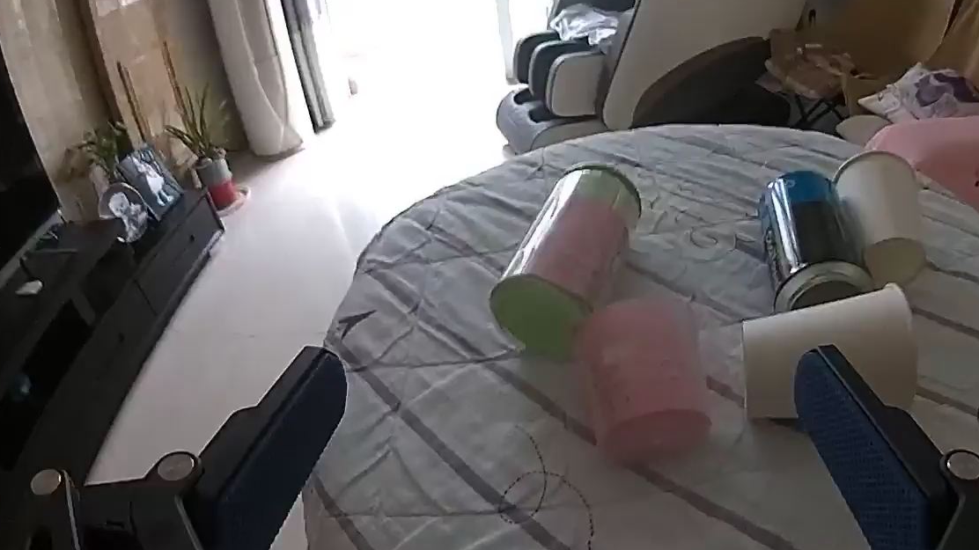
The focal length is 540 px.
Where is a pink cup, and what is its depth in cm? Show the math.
Position in the image: (639, 355)
Edge pixels: (590, 391), (702, 367)
Span in pixels = sqrt((702 - 590)**2 + (391 - 367)**2) = 115 px
Physical span ~ 5.4 cm
Distance = focal length * physical span / span in pixels = 540 * 5.4 / 115 = 25.4 cm
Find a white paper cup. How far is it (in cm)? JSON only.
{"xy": [879, 188], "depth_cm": 34.4}
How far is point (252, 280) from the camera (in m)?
1.573
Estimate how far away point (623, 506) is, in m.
0.229
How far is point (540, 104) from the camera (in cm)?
202.3
